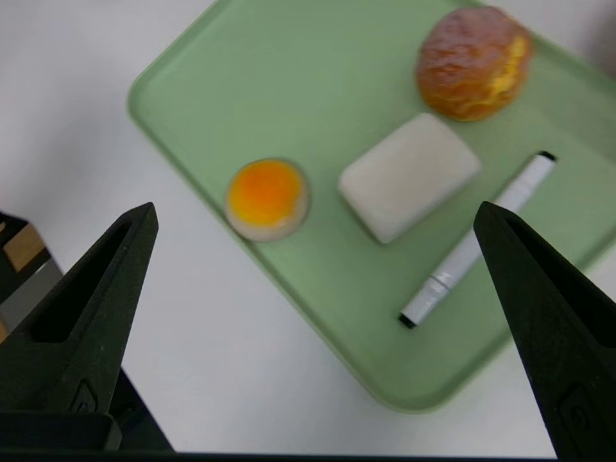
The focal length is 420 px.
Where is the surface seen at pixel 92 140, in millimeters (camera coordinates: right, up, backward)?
(-215, 91, -400)

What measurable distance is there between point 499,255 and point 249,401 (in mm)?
247

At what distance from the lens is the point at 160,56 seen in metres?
0.396

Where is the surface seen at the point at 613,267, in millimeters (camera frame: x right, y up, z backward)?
(197, -23, -282)

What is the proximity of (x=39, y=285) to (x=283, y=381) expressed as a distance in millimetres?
371

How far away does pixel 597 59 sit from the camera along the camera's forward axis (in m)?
0.318

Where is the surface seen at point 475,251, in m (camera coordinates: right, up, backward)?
(0.111, -0.014, -0.286)

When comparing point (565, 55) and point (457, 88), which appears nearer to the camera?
point (457, 88)

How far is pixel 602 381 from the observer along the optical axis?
0.234 ft

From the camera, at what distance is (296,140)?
35.0 centimetres

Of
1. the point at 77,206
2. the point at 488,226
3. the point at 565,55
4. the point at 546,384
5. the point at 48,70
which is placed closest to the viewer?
the point at 546,384

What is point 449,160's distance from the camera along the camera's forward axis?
29.2cm

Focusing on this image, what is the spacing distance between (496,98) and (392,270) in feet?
0.456

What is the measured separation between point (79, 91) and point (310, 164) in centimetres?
27.1

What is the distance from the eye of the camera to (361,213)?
0.982 feet

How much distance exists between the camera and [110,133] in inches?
15.63

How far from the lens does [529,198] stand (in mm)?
300

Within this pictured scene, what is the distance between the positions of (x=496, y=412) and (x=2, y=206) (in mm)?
475

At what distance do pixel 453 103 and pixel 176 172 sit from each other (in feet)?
0.765

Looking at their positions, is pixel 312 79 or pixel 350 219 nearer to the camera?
pixel 350 219

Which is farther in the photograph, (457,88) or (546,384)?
(457,88)

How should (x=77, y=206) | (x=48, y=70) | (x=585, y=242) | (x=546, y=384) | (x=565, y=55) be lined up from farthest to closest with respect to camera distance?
(x=48, y=70) → (x=77, y=206) → (x=565, y=55) → (x=585, y=242) → (x=546, y=384)

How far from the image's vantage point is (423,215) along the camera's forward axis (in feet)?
0.975
